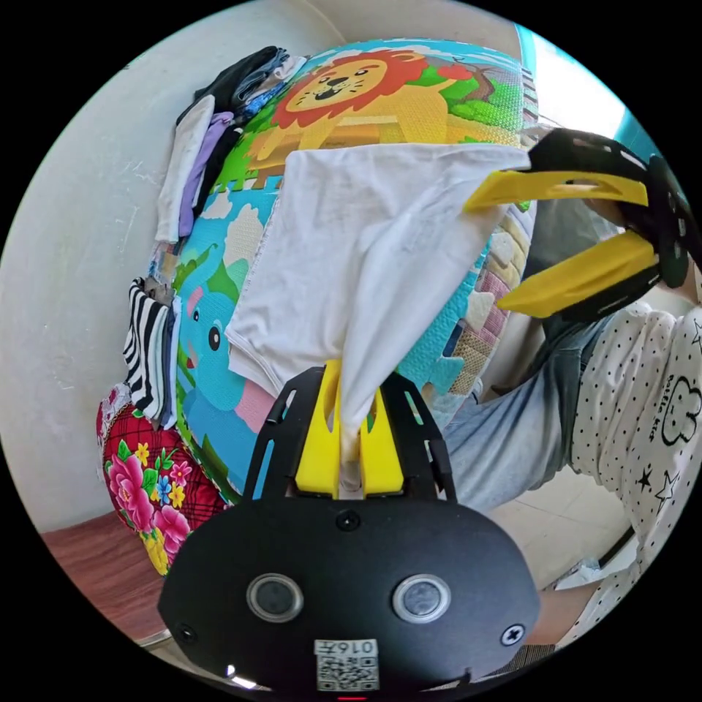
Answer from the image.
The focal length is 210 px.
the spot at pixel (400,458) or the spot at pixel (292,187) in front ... the spot at pixel (400,458)
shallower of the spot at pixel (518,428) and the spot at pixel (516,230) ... the spot at pixel (516,230)
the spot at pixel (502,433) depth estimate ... 352 mm
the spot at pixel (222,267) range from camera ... 357 mm
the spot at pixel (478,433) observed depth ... 388 mm
